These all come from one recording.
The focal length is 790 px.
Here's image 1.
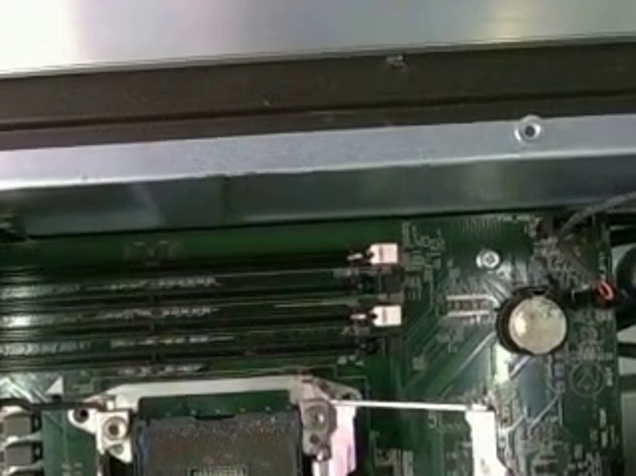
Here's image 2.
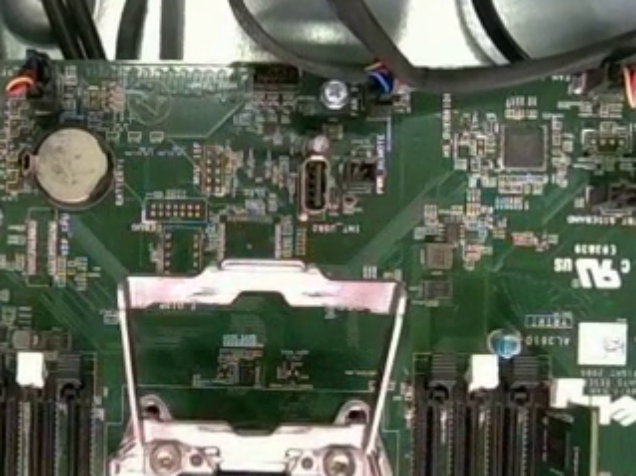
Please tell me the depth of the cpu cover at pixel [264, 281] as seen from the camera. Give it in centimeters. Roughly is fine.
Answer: Somewhere near 16 cm.
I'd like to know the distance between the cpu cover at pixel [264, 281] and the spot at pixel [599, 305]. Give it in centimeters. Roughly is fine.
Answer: Somewhere around 11 cm.
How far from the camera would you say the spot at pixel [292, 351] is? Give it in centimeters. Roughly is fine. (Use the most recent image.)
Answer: Its depth is about 21 cm.
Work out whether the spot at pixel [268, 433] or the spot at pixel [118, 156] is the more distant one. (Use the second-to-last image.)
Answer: The spot at pixel [268, 433].
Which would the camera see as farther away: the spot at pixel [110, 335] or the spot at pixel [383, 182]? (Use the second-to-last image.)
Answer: The spot at pixel [110, 335] is farther.
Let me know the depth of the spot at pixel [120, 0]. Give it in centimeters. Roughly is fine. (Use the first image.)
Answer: Estimated at 31 cm.
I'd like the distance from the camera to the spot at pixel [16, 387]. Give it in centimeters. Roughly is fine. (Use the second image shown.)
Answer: Depth: 20 cm.
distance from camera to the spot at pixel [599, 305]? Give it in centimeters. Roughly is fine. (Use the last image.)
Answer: Its depth is about 22 cm.
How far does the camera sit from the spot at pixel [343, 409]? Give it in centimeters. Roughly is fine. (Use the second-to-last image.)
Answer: Depth: 27 cm.
